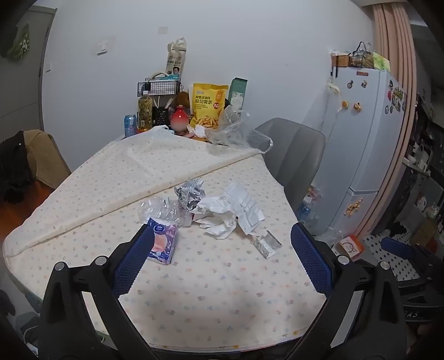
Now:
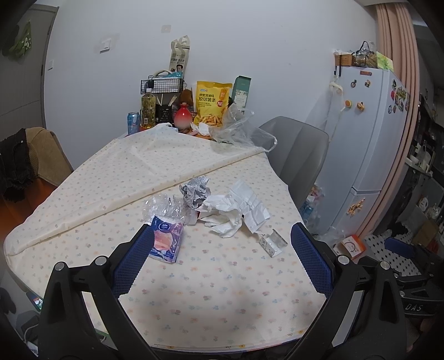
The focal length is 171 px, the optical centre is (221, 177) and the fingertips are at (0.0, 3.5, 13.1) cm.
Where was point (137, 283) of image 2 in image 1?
[134, 284]
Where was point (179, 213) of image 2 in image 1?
[174, 215]
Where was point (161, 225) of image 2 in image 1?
[156, 227]
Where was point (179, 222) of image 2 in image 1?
[174, 224]
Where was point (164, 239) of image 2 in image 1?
[159, 241]
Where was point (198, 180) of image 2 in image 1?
[193, 182]
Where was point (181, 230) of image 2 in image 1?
[176, 231]
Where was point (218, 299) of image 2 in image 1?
[212, 300]
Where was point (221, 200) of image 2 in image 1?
[215, 201]
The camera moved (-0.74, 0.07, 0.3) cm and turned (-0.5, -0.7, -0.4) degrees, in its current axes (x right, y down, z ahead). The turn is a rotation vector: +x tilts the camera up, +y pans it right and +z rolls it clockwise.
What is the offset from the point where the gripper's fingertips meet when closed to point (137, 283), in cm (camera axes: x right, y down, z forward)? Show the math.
Match in image 1: (134, 284)
Lens distortion: too large to triangulate
Estimated depth ≈ 19.6 cm
Right of the camera ≈ -12.7 cm
Down from the camera ≈ 16.0 cm
Offset = (right, down, depth) - fingertips = (-12.7, 16.0, 19.6) - (0.0, 3.5, 13.1) = (-12.7, 12.5, 6.5) cm
Is that point where the fingertips would close? no
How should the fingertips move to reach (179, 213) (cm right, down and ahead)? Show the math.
Match in image 1: (174, 215)
Lens distortion: small
With the camera's turn undone = (174, 215) rotated by (0.5, 0.7, 0.4) degrees = (176, 213)
Shift in x = 176 - 179 = -3 px, too small to triangulate
Estimated depth ≈ 30.0 cm
Right of the camera ≈ -7.6 cm
Down from the camera ≈ 6.5 cm
Offset = (right, down, depth) - fingertips = (-7.6, 6.5, 30.0) - (0.0, 3.5, 13.1) = (-7.6, 3.0, 16.9) cm
Is that point where the fingertips would close? no
